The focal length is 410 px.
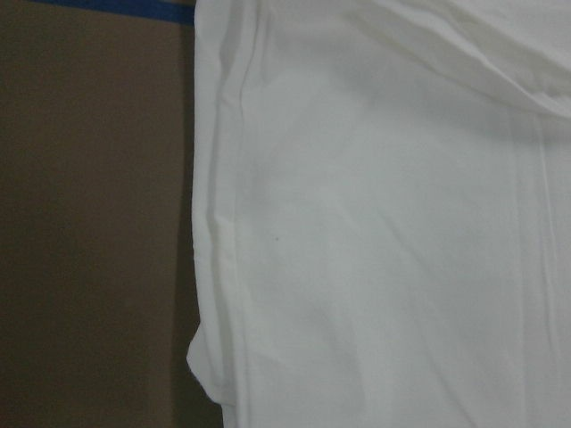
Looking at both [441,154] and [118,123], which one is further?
[441,154]

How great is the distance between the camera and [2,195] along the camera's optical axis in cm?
17.2

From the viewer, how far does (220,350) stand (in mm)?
182

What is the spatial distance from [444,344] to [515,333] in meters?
0.042

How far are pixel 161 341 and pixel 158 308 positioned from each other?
0.57 inches

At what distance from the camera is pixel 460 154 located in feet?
0.718

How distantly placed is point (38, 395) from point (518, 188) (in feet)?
0.815

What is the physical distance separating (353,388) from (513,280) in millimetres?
104

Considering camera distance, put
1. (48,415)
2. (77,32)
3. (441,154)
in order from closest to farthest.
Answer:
1. (48,415)
2. (77,32)
3. (441,154)

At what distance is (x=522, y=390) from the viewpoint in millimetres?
213

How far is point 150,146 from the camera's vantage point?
188 millimetres

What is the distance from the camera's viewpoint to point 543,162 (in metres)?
0.230

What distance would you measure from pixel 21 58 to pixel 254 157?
0.110m

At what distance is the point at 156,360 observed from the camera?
0.580ft

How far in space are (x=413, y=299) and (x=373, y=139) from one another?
82mm

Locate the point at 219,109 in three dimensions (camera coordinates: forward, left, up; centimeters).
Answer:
(19.1, 3.0, 4.9)

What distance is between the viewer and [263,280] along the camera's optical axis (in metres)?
0.189

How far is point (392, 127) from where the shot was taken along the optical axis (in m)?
0.212

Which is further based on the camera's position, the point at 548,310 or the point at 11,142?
the point at 548,310

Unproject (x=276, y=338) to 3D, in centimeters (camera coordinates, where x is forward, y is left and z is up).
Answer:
(18.8, 0.4, -5.5)

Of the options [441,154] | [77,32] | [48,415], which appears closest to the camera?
[48,415]

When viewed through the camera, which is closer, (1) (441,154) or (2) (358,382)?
(2) (358,382)

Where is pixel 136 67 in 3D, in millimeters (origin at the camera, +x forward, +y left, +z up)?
(191, 69, 69)
